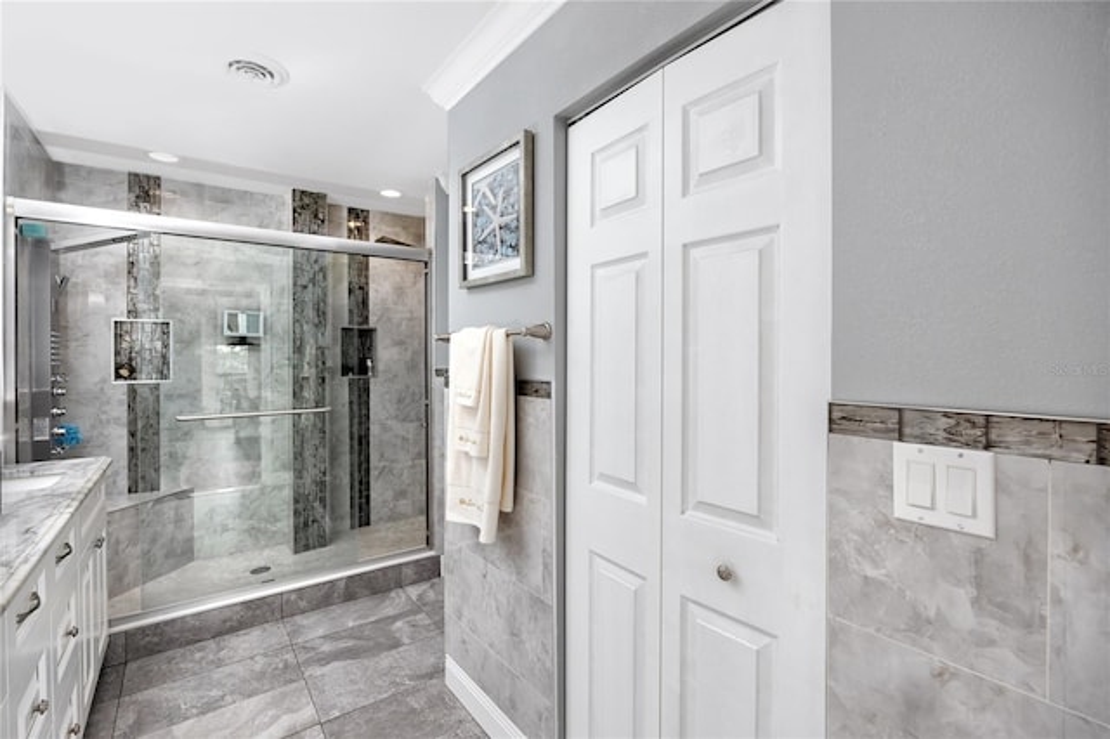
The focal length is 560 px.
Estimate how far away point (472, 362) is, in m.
1.764
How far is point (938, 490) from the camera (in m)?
0.795
